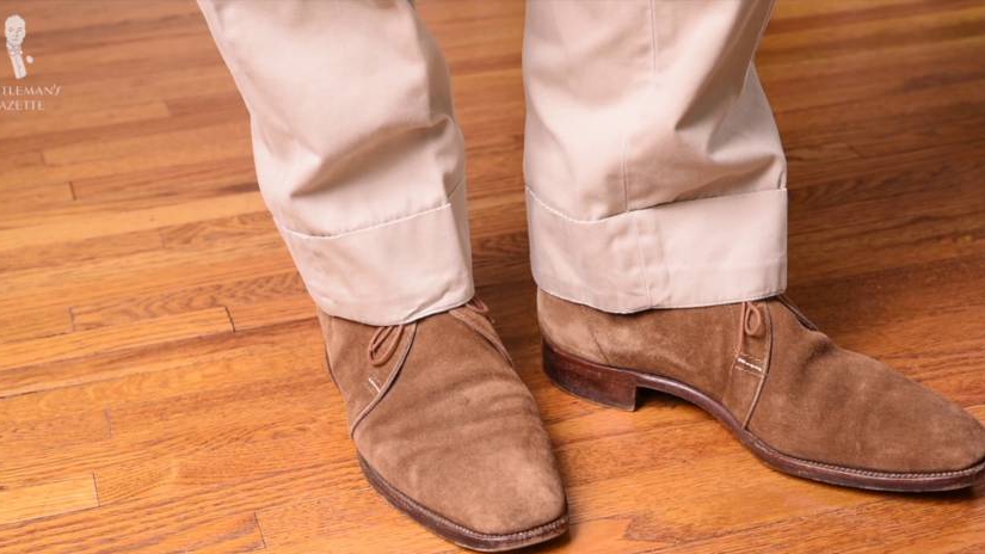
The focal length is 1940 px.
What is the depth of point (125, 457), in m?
1.24
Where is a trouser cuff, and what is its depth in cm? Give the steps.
Position in the image: (663, 252)
Endpoints: (530, 259), (783, 247)
Span in the image = √((783 − 530)² + (259 − 247)²) = 253 px
True span ≈ 15.6 cm
Depth = focal length × true span ÷ span in the image = 1940 × 15.6 ÷ 253 = 119.6 cm
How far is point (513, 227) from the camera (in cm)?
152.1
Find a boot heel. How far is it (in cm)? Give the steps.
Position in the image: (590, 379)
Endpoints: (543, 359), (635, 399)
Span in the image = √((635 − 543)² + (399 − 359)²) = 100 px
True span ≈ 6.5 cm
Depth = focal length × true span ÷ span in the image = 1940 × 6.5 ÷ 100 = 126.1 cm
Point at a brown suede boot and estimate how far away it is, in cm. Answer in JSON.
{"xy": [770, 392], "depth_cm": 117.6}
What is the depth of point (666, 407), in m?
1.25
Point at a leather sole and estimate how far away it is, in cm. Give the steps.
Position in the image: (775, 459)
Endpoints: (543, 363), (974, 481)
Span in the image = √((974 − 543)² + (481 − 363)²) = 447 px
True span ≈ 28.3 cm
Depth = focal length × true span ÷ span in the image = 1940 × 28.3 ÷ 447 = 122.8 cm
